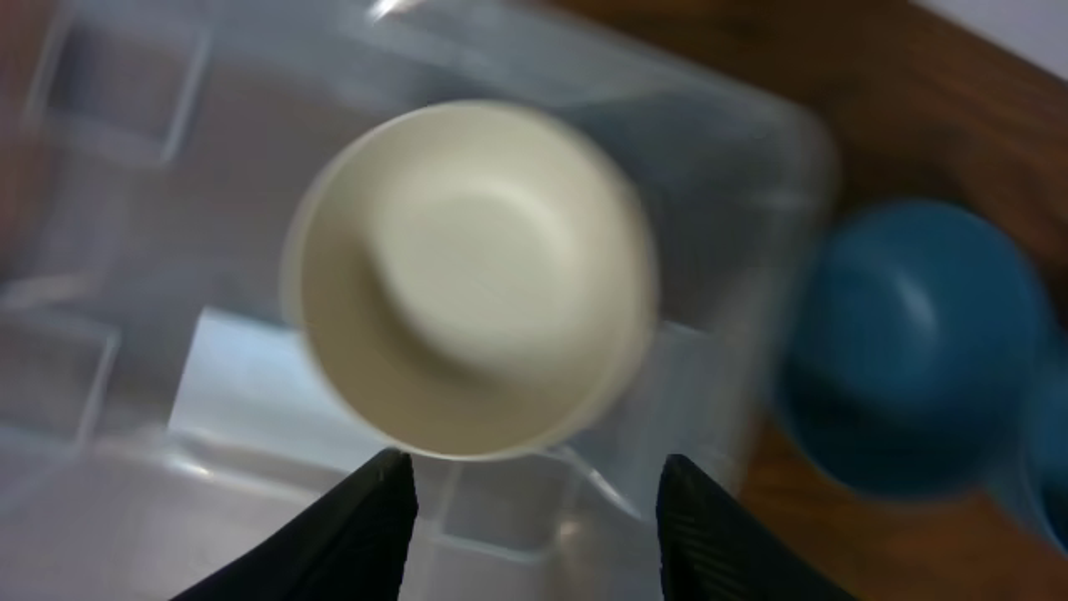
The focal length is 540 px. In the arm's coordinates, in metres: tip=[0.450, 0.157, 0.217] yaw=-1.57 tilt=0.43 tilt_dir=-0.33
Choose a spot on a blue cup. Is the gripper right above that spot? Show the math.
Blue cup: pixel (918, 348)
Spot straight below the gripper: (480, 365)
Offset right in the picture ≈ 0.292 m
Offset up in the picture ≈ -0.002 m
Picture right, in the arm's axes = (cos(yaw), sin(yaw)) = (cos(-1.57), sin(-1.57)) = (0.001, -1.000)
Picture up, in the arm's axes = (-sin(yaw), cos(yaw)) = (1.000, 0.001)
Move = offset right × picture right + offset up × picture up = 0.292 × (0.001, -1.000) + (-0.002) × (1.000, 0.001) = (-0.002, -0.292) m
Goal = tip + move = (0.450, 0.157) + (-0.002, -0.292) = (0.448, -0.135) m
Length of the move = √((-0.002)² + (-0.292)²) = 0.292 m
Lined up (within 0.02 m)? 0.292 ≥ 0.02, so no
